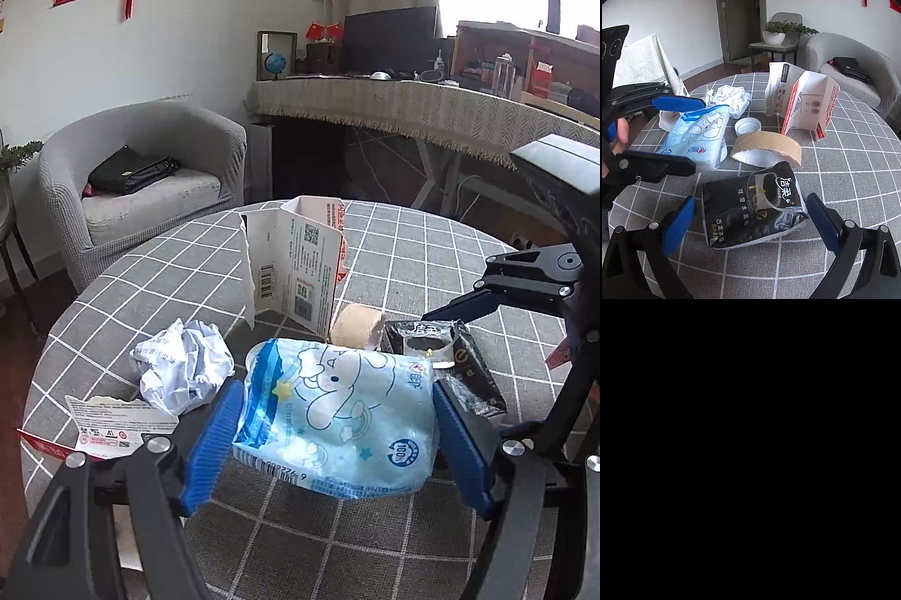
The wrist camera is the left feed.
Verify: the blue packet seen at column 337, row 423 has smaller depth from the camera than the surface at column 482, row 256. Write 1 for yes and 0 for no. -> 1
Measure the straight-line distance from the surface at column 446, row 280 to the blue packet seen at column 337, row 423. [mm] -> 194 mm.
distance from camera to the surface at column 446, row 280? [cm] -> 25.4 cm.
